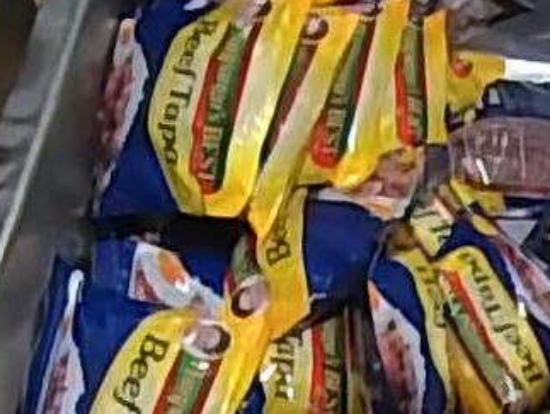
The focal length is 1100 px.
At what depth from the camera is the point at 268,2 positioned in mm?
656

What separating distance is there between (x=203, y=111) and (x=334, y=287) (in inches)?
4.96

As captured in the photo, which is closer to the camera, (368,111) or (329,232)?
(329,232)

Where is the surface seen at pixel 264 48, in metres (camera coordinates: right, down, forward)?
(-0.005, -0.090, 0.641)

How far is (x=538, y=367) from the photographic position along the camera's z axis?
678 millimetres

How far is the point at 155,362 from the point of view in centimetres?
60.0

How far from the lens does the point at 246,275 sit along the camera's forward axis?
2.077 feet

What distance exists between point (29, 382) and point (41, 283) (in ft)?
0.219

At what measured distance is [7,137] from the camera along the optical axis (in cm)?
61.9

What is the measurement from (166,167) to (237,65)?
0.237ft

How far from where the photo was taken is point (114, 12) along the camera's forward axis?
0.759 m

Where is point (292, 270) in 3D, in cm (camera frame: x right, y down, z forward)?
(1.0, 3.5, 60.9)

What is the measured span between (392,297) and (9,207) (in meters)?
0.214

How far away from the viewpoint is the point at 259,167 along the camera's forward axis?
640 mm

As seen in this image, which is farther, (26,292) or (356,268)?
(26,292)

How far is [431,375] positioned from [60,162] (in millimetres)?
264

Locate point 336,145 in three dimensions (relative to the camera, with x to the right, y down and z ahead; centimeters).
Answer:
(3.8, -3.7, 67.4)

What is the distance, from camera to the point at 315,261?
1.992ft

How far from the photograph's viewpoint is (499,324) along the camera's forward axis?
0.681 metres

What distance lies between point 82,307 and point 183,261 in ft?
0.224
